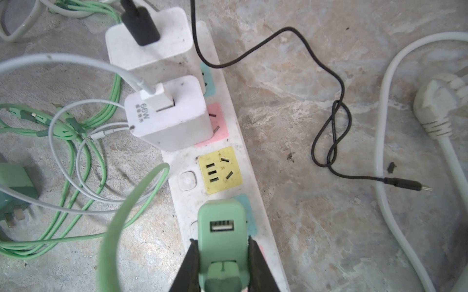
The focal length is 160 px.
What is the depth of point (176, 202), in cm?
15.1
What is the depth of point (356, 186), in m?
0.170
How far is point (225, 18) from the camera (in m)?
0.202
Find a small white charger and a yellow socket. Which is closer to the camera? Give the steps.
Small white charger: pixel (172, 113), depth ≈ 10.4 cm
Yellow socket: pixel (219, 169), depth ≈ 15.1 cm
Compare the depths: 10.4 < 15.1
Closer: small white charger
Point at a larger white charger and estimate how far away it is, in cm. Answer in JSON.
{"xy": [168, 41], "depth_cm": 10.4}
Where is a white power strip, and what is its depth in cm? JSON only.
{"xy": [182, 162], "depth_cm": 15.4}
